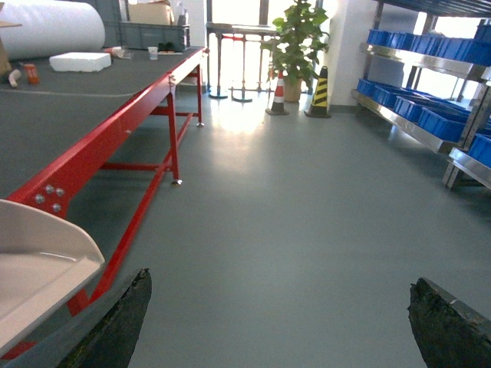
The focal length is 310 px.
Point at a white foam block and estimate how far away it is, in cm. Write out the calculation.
Pixel: (79, 61)
Opposite edges: (49, 62), (111, 62)
Size in the image = 111 - 49 = 62 px
Real size: about 35.9 cm
Distance = focal length * real size / size in the image = 310 * 35.9 / 62 = 179.5 cm
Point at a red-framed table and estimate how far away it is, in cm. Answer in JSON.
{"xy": [115, 130], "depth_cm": 104.7}
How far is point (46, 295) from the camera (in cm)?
24.5
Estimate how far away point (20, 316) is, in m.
0.23
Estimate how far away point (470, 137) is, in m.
2.23
